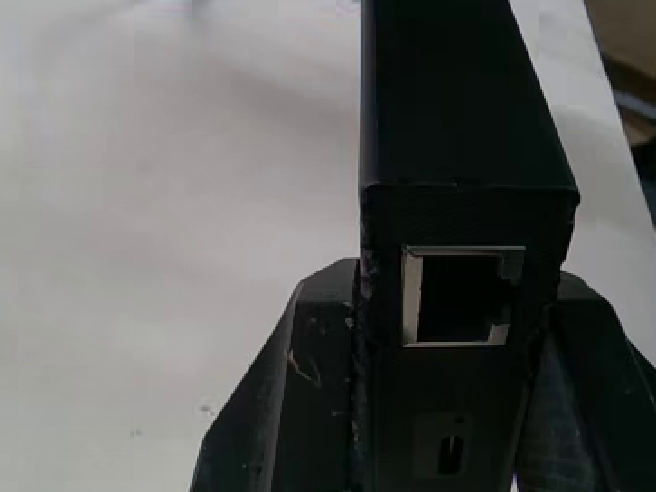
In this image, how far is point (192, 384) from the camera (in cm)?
20.3

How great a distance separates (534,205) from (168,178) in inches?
8.00

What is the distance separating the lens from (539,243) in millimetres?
71

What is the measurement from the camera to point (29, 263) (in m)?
0.218

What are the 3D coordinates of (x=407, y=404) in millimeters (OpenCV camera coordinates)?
(9, 18, 81)

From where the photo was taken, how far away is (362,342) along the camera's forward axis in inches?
3.02

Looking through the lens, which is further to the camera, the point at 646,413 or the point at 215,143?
the point at 215,143

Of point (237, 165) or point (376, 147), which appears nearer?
point (376, 147)

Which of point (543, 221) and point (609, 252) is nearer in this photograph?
point (543, 221)

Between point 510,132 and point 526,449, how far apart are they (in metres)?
0.037

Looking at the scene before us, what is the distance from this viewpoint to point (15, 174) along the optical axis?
0.783 ft

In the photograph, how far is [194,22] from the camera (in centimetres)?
32.6

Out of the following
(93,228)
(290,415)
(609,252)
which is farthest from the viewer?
(609,252)

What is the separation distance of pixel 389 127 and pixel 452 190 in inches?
0.47

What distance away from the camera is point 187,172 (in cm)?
26.0

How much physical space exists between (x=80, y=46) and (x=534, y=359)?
0.265m

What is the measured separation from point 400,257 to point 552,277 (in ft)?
0.053

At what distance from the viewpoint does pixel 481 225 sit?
70 mm

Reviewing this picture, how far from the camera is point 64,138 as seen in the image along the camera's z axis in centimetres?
25.5

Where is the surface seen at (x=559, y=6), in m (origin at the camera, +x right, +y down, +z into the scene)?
(0.153, -0.159, 0.457)

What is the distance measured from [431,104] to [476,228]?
1.7cm

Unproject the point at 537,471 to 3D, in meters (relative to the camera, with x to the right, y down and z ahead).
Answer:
(0.023, 0.025, 0.078)

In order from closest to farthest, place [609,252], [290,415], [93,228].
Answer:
[290,415]
[93,228]
[609,252]
